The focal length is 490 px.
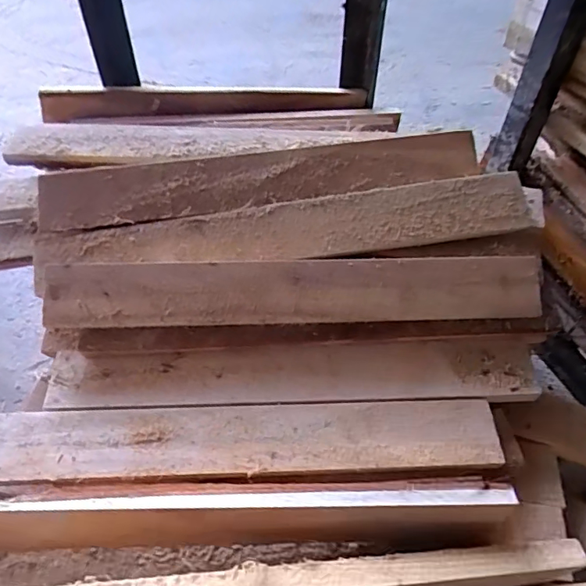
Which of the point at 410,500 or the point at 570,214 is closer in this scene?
the point at 410,500

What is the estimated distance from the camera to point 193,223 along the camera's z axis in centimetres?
51.2

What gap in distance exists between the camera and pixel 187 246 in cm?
51.2

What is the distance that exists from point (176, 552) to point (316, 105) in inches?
25.27

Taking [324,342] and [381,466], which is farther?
[324,342]

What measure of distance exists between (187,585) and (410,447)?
230 millimetres

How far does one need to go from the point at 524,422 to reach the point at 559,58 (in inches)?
15.45

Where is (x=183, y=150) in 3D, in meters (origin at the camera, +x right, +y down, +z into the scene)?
(-0.123, -0.160, 0.549)

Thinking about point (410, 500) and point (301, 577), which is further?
point (410, 500)

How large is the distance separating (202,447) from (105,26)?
22.47 inches

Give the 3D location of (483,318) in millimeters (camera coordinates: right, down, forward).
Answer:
(198, 26, 508)

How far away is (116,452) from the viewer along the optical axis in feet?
1.458

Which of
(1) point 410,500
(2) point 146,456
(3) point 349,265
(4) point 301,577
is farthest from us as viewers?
(3) point 349,265

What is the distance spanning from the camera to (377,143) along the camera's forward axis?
1.761 ft

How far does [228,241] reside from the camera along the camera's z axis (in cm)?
51.0

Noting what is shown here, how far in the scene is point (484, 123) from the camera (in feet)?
4.708

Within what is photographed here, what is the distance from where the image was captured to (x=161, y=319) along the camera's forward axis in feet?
1.571

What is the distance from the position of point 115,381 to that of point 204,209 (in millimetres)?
198

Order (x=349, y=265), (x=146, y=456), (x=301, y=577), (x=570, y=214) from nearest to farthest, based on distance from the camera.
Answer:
(x=301, y=577), (x=146, y=456), (x=349, y=265), (x=570, y=214)

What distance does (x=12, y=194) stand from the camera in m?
0.607

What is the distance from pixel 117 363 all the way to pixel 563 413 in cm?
48.8

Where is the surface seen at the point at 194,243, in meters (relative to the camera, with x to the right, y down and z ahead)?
(-0.104, -0.052, 0.512)

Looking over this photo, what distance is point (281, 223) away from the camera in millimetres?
510
